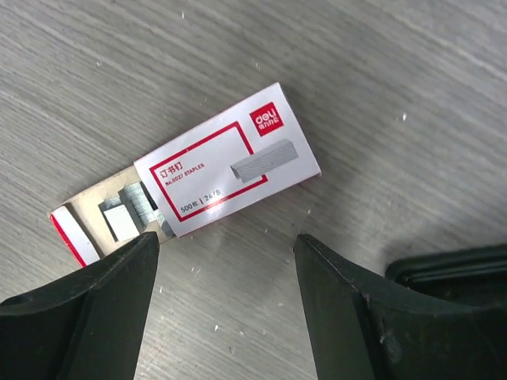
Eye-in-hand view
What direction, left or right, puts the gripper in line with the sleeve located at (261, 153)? right
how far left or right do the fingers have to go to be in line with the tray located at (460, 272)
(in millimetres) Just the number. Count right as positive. +95
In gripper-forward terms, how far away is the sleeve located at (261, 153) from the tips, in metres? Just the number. 0.016
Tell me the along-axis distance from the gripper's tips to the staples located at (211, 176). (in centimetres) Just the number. 1.3
